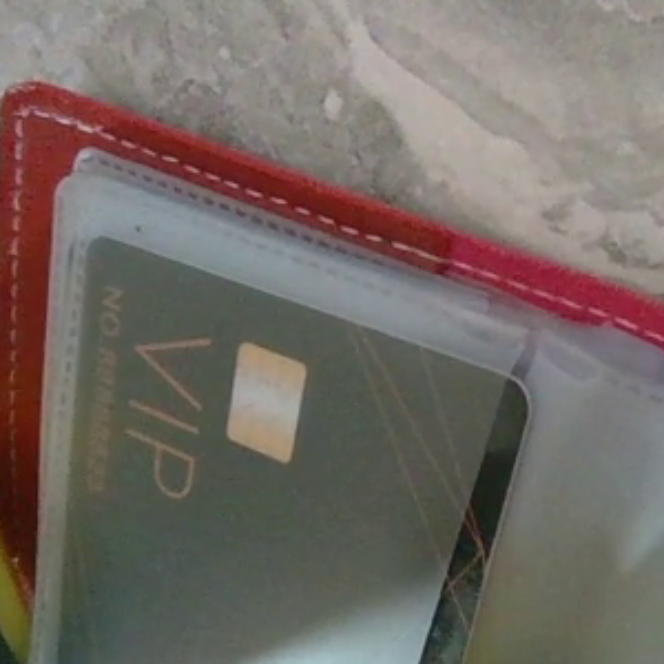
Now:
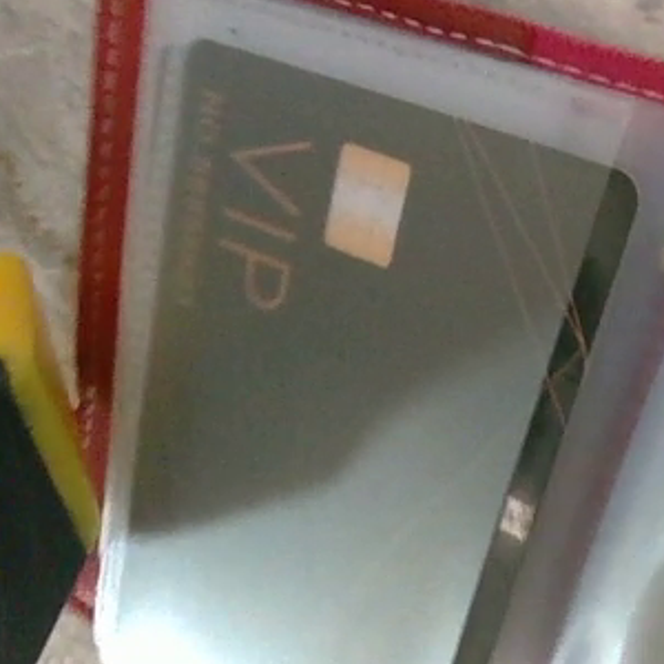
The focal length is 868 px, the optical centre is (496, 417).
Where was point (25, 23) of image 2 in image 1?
out of view
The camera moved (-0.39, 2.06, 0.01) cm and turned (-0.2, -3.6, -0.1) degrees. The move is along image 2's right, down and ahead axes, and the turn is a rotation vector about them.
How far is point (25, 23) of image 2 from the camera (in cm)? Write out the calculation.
In image 1: out of view, so can't triangulate
Estimated depth ≈ 12.2 cm
